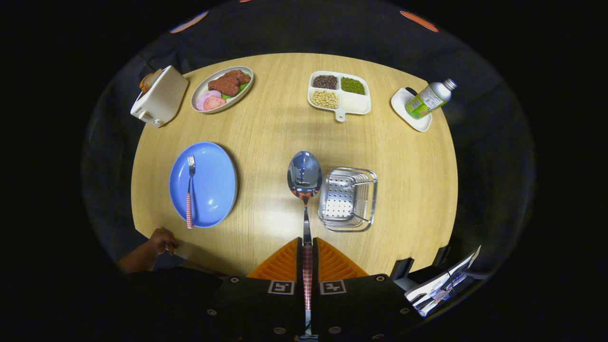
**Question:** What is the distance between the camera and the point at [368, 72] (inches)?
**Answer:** Depth: 13.5 in.

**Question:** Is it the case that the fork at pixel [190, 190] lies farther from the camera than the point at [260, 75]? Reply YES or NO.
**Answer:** NO.

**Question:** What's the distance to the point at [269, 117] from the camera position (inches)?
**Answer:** Roughly 12.7 in from the viewpoint.

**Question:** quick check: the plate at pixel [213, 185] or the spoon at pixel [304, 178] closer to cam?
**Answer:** That's the spoon.

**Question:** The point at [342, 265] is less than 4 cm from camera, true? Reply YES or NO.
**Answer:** NO.

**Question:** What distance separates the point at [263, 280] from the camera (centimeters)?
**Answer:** Roughly 6.5 cm from the viewpoint.

